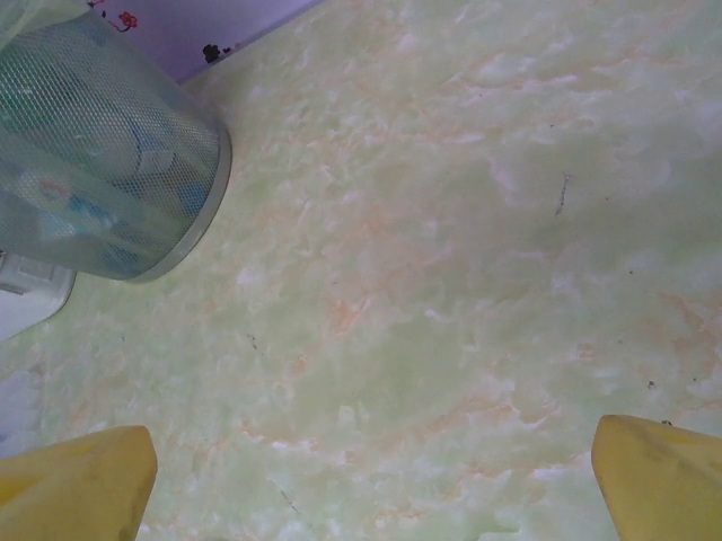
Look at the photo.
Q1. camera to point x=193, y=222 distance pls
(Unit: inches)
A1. 16.8 inches.

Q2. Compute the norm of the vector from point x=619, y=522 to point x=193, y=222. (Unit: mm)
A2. 415 millimetres.

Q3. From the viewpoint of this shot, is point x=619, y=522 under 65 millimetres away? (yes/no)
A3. No.

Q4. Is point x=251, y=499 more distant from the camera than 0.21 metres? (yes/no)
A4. Yes.

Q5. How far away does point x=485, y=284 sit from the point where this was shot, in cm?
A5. 27.1 centimetres.

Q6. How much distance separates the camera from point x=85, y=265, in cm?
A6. 41.5 centimetres.

